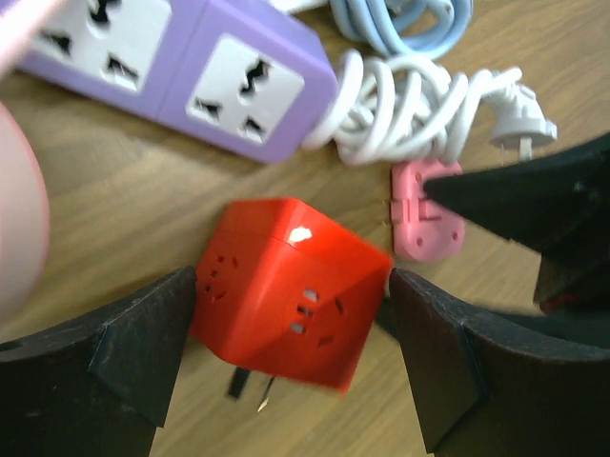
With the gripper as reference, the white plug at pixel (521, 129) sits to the right.
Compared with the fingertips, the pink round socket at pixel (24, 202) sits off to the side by 6.7 centimeters to the left.
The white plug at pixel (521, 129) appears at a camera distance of 20.2 centimeters.
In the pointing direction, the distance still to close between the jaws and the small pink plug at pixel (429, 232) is 6.7 centimeters.
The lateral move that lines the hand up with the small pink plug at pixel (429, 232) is 8.3 centimeters to the right.
